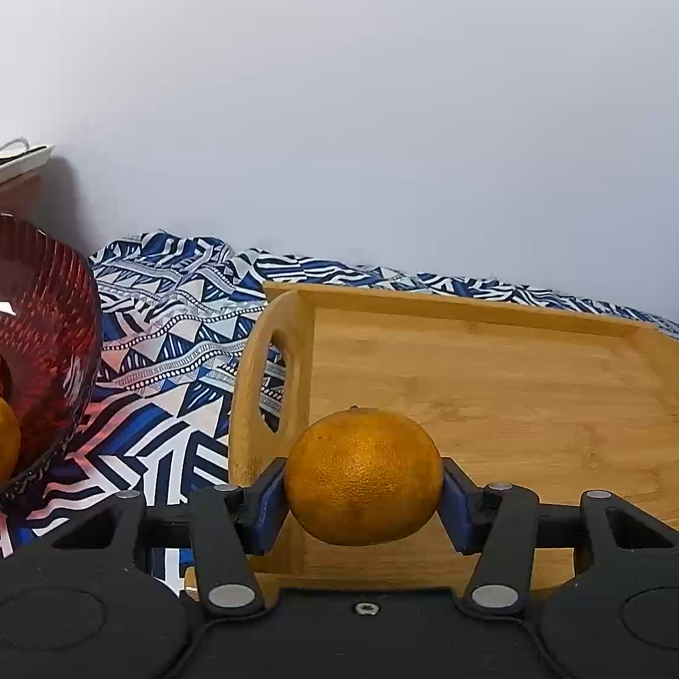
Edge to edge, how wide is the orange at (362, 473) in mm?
44 millimeters
